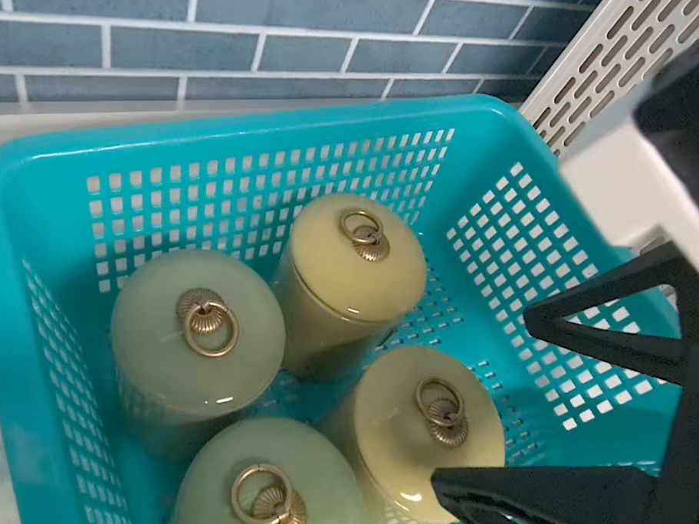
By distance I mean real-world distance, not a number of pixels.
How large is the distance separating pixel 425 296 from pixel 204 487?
25.5 centimetres

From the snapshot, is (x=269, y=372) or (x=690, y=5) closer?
(x=269, y=372)

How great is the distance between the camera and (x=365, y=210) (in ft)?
0.96

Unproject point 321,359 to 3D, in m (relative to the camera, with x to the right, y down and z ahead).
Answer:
(-0.019, 0.057, 0.312)

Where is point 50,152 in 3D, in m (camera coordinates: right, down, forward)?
(-0.140, -0.047, 0.230)

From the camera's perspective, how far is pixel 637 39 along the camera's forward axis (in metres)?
0.46

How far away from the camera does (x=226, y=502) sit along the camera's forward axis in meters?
0.19

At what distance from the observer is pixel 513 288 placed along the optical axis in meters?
0.40

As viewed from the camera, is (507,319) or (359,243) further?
(507,319)

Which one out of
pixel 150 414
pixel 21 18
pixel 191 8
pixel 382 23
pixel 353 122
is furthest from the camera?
pixel 382 23

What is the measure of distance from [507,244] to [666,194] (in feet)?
0.96

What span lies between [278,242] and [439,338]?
141mm

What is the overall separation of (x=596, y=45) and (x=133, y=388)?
1.537 ft

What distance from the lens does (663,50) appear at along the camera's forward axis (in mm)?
440

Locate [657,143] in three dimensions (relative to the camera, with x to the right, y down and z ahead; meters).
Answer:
(0.062, -0.022, 0.112)

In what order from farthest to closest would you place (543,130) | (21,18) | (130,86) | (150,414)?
(543,130) → (130,86) → (21,18) → (150,414)

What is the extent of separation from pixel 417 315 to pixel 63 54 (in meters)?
0.33

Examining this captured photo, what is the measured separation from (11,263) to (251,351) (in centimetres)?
10.5

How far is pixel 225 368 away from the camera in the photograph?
221mm

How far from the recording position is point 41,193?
9.29 inches

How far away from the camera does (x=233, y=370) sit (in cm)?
22.3

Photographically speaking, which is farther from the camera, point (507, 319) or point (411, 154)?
point (507, 319)

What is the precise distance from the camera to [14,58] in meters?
0.36
